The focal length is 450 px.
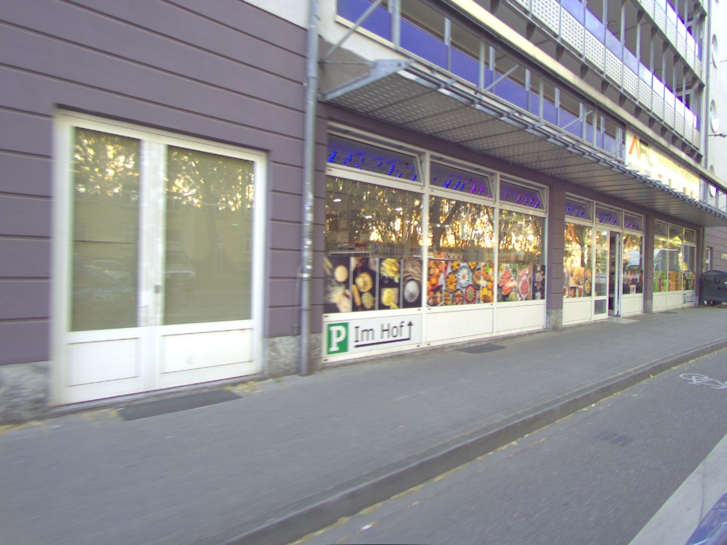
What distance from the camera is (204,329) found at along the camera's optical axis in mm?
4710

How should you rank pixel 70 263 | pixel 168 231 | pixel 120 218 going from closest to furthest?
pixel 70 263
pixel 120 218
pixel 168 231

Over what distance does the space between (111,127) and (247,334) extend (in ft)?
7.61

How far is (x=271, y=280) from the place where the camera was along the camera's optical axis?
199 inches

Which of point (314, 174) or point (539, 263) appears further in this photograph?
point (539, 263)

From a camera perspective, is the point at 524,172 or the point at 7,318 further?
the point at 524,172

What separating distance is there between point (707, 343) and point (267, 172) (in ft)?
28.9

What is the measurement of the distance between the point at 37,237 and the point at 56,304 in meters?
0.54

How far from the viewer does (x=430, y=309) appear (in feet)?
22.9

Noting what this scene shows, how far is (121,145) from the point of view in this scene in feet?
13.8

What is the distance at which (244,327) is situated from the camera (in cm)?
499

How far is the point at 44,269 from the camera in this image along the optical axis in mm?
3700

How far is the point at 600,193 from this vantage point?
35.5 feet

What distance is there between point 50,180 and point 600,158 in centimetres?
1037

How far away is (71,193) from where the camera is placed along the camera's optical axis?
3939mm

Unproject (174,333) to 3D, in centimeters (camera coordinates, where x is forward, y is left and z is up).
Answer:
(449, 185, -57)

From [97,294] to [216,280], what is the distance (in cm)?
109

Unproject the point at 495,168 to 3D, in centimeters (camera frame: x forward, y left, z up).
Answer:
(811, -241, 182)

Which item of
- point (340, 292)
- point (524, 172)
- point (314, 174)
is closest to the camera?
point (314, 174)

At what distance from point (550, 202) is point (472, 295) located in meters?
3.31

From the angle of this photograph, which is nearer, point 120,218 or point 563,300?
point 120,218

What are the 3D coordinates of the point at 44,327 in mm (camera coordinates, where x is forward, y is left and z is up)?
(3707, 2547, -420)

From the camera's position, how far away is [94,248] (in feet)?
13.3
